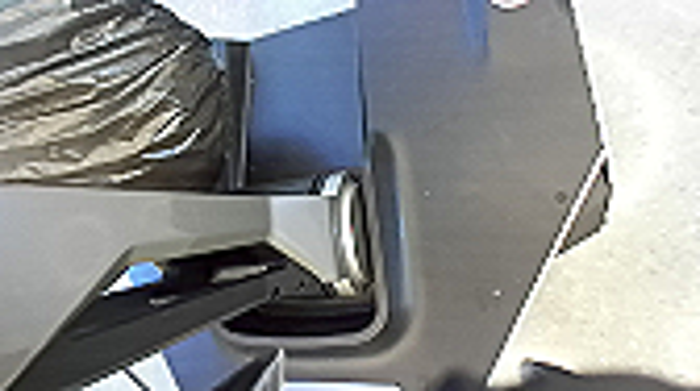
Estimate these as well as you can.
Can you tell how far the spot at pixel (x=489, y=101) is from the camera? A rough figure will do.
15 in
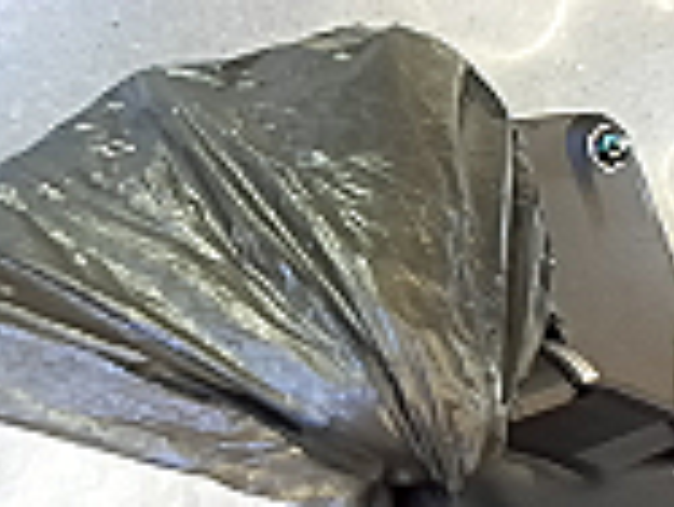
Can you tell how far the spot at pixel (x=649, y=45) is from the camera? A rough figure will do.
41 in
